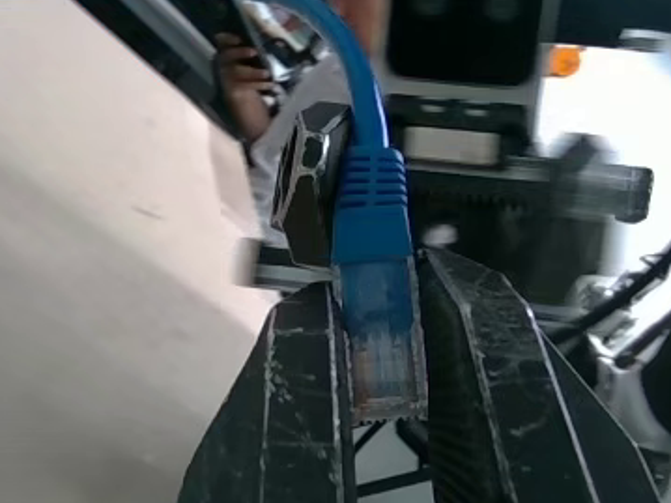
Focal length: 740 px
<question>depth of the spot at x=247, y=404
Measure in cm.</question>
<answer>6.8 cm</answer>
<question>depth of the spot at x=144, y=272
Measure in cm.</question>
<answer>34.8 cm</answer>
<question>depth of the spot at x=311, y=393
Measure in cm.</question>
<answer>6.9 cm</answer>
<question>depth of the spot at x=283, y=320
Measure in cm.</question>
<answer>8.1 cm</answer>
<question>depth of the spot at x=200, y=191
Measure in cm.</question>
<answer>57.8 cm</answer>
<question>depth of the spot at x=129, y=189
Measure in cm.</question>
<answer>41.9 cm</answer>
